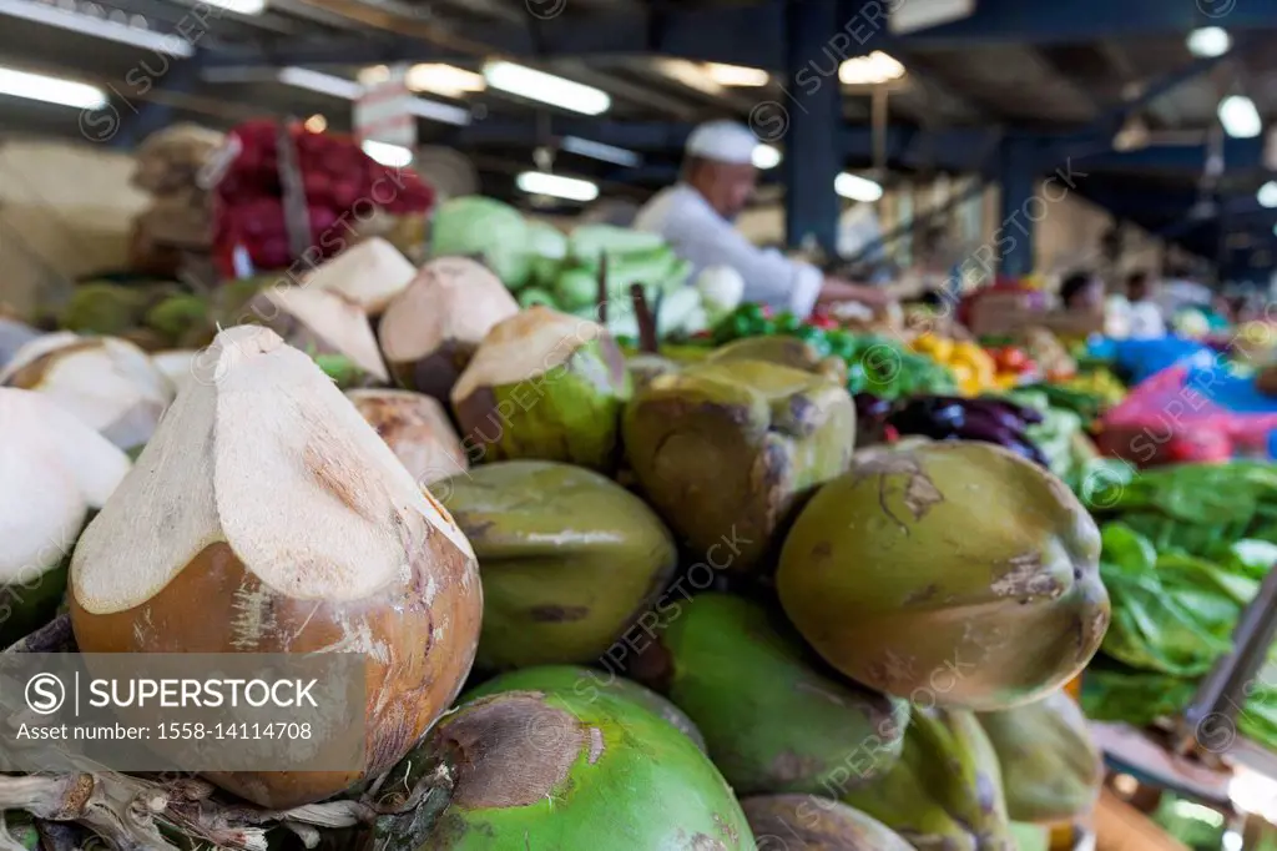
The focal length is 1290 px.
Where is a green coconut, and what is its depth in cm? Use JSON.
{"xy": [563, 781], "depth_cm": 55.4}
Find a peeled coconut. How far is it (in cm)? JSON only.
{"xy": [281, 552], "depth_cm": 51.9}
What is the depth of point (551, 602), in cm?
64.7
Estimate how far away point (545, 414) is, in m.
0.711
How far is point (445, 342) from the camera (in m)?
0.761
